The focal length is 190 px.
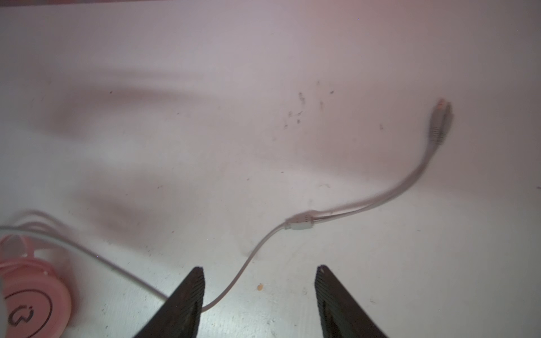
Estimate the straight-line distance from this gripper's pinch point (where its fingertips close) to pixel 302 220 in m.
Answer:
0.140

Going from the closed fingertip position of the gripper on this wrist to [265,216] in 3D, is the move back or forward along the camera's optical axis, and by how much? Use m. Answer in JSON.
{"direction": "forward", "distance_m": 0.141}

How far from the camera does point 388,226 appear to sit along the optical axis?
0.676 feet

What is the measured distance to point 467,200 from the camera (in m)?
0.195

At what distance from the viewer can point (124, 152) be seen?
0.296m

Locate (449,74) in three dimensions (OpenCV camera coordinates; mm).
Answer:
(221, -102, 220)

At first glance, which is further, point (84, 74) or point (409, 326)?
point (84, 74)

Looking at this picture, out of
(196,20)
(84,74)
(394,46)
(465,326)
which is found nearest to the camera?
(465,326)

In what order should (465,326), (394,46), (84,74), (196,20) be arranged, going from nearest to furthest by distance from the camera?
(465,326) → (394,46) → (196,20) → (84,74)

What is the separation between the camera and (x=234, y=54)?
285mm

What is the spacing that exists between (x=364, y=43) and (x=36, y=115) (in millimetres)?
563

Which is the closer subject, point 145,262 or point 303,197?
point 303,197

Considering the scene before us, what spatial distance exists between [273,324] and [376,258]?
0.133 metres

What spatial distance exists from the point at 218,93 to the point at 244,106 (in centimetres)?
4.6

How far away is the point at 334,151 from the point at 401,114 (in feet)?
0.283

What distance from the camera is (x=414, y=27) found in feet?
0.779

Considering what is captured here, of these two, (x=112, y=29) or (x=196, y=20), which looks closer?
(x=196, y=20)

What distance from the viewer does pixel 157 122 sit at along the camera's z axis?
292 millimetres

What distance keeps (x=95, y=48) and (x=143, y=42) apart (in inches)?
4.08

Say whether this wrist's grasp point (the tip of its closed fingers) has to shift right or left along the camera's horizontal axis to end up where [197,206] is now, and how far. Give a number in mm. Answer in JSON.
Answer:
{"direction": "left", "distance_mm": 83}

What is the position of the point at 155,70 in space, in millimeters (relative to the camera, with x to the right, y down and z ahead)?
(-170, -150, 311)

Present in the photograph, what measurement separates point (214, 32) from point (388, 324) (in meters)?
0.417

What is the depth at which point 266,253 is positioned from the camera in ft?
0.745

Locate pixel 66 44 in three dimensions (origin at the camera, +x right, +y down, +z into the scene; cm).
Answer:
(-37.5, -22.6, 36.8)

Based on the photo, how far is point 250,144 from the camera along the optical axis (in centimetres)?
25.5

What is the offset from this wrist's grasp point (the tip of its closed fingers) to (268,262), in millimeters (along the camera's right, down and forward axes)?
(12, 54, 131)

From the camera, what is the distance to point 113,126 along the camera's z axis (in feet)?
1.014
